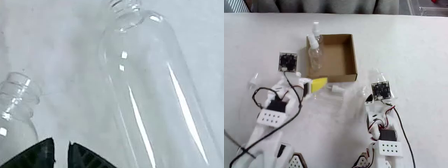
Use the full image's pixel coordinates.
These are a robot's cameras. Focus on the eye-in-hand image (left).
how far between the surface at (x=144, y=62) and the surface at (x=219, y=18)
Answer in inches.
The distance from the surface at (x=144, y=62) to the surface at (x=219, y=18) is 2.6 in.
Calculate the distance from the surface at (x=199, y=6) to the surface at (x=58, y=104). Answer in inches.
The distance of the surface at (x=199, y=6) from the surface at (x=58, y=104) is about 4.7 in.
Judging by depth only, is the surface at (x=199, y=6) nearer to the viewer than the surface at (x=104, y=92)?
no
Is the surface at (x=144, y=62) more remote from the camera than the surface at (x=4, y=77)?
yes
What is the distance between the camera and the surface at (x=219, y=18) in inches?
Along the camera's viewing axis, the surface at (x=219, y=18) is 9.4 in out.
